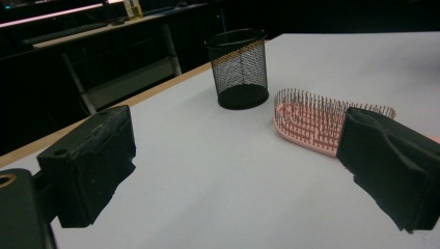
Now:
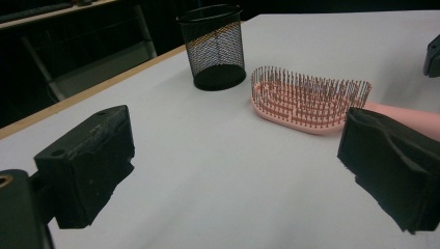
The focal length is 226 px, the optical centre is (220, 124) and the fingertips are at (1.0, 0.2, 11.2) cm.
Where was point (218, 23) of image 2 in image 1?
[243, 45]
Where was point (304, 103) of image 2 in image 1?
[326, 126]
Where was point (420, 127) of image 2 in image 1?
out of view
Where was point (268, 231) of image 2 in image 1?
out of view
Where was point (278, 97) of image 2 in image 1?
[300, 119]
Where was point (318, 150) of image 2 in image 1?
[339, 172]
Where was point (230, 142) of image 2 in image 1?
[252, 162]
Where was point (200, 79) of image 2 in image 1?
[224, 98]
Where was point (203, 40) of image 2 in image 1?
[228, 59]
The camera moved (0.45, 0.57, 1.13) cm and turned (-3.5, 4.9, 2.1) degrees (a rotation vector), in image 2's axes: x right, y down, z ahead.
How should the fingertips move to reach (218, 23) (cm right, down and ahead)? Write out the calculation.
In image 1: (243, 45)
Lens distortion: small
Without the rotation = (243, 45) rotated by (3.5, -4.9, -2.1) degrees = (221, 29)
Shift in y = 29 − 23 = 6 px, too small to triangulate
Depth ≈ 27.6 cm
Right of the camera ≈ -0.2 cm
Down from the camera ≈ -12.5 cm
From the fingertips = (right, down, depth) − fingertips = (-0.2, -12.5, 27.6) − (1.0, 0.2, 11.2) = (-1.2, -12.7, 16.4) cm
Between the fingers? no
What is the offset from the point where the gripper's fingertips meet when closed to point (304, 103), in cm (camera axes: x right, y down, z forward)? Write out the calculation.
In image 1: (326, 126)
Lens distortion: small
Without the rotation = (326, 126) rotated by (3.5, -4.9, -2.1) degrees = (303, 109)
Shift in y = 109 − 103 = 6 px, too small to triangulate
Depth ≈ 24.3 cm
Right of the camera = (x − centre x) × depth / focal length = (304 − 220) × 24.3 / 226 = 9.0 cm
Down from the camera = (y − centre y) × depth / focal length = (103 − 124) × 24.3 / 226 = -2.3 cm
From the fingertips = (right, down, depth) − fingertips = (9.0, -2.3, 24.3) − (1.0, 0.2, 11.2) = (8.0, -2.5, 13.1) cm
Between the fingers? no
